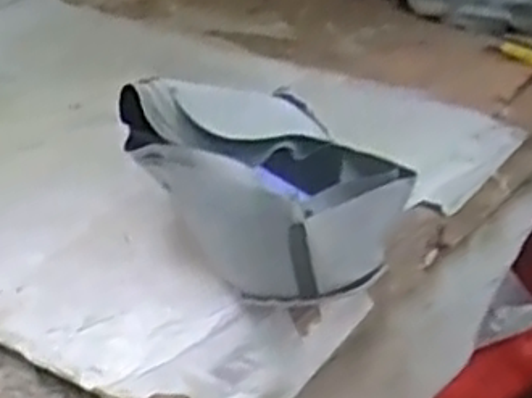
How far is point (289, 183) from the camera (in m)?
0.91
